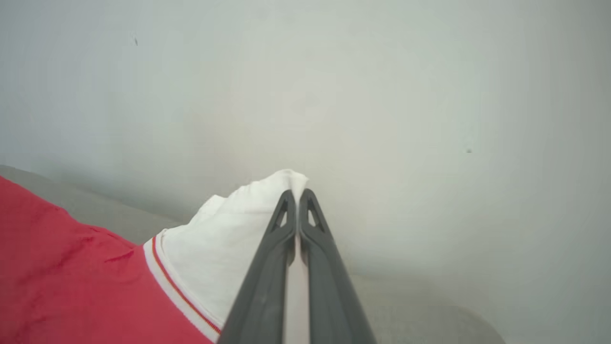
How far is the point at column 370, row 67 from me, looking through this camera? Give it in centimetres. Number only.
34.2
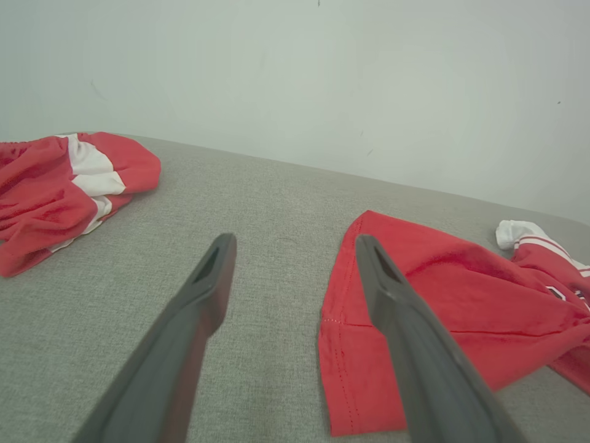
How far is the point at column 301, row 74 from me, looking through this camera? Give it in centimetres. Number only.
58.8
